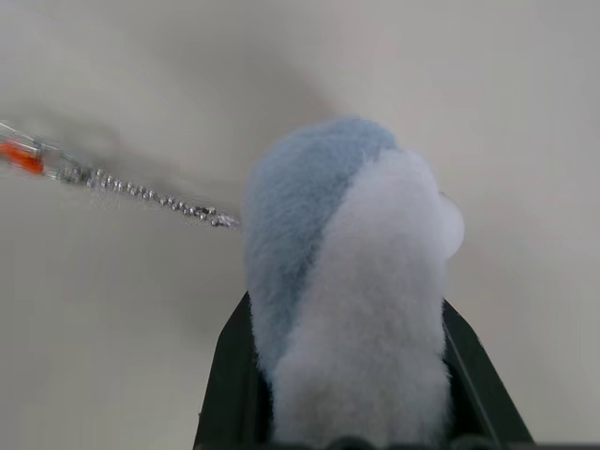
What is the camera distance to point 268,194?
0.07 m

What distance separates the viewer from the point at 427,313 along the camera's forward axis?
62 mm

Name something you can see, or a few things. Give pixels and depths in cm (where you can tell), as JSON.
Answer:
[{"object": "fluffy plush charm", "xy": [352, 282], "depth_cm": 6.0}, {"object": "thin beaded metal chain", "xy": [142, 196]}]

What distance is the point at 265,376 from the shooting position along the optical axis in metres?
0.06

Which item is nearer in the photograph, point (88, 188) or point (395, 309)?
point (395, 309)

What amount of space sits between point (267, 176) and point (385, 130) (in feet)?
0.09

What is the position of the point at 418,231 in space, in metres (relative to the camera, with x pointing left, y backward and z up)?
(-0.021, -0.064, -0.001)

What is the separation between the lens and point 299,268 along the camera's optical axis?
0.06 meters

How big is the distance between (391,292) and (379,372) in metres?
0.01

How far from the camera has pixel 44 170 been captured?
11.2 cm

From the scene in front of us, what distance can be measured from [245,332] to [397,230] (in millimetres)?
32

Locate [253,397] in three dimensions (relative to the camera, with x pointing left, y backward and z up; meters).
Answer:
(0.007, -0.059, -0.028)

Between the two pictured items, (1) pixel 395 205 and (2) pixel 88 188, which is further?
(2) pixel 88 188

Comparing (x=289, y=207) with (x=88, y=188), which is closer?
(x=289, y=207)

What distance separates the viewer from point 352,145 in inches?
2.74

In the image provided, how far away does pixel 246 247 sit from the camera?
72 millimetres

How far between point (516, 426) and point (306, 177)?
53 mm

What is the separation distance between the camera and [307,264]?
0.06 m
